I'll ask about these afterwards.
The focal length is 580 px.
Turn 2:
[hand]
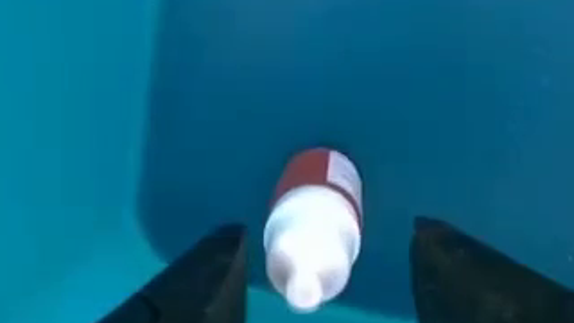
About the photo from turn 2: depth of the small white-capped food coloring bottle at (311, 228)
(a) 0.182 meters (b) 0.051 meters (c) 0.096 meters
c
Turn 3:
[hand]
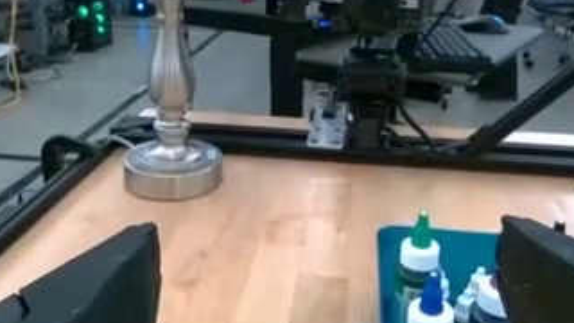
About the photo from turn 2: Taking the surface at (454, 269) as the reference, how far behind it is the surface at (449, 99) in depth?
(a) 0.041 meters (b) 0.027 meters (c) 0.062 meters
a
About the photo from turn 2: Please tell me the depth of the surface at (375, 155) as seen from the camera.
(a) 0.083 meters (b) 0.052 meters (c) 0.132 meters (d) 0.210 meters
c
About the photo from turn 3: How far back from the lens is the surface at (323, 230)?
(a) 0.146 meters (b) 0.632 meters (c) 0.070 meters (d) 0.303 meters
b
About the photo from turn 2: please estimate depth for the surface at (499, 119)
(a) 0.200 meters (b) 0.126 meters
b
